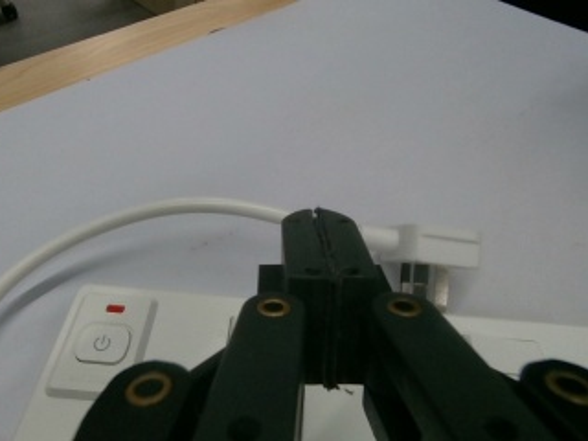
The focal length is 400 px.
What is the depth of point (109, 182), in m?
0.23
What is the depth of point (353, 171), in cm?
24.2
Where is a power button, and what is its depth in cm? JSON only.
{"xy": [103, 339], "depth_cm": 14.1}
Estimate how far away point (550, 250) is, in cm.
21.2
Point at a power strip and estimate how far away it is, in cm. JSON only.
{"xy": [129, 326], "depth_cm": 14.5}
